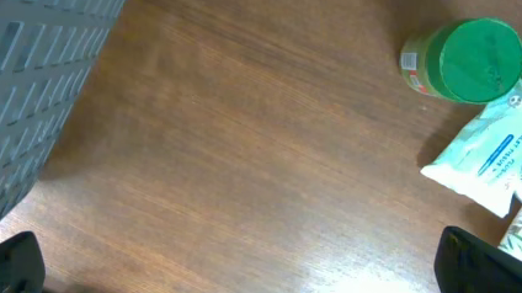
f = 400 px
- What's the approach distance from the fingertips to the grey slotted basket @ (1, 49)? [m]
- 0.098 m
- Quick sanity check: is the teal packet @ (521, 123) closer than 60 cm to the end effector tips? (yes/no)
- yes
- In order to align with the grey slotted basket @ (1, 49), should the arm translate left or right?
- left
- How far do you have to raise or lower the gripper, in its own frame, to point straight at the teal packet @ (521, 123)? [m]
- down: 0.090 m
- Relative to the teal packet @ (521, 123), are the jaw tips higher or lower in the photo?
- lower
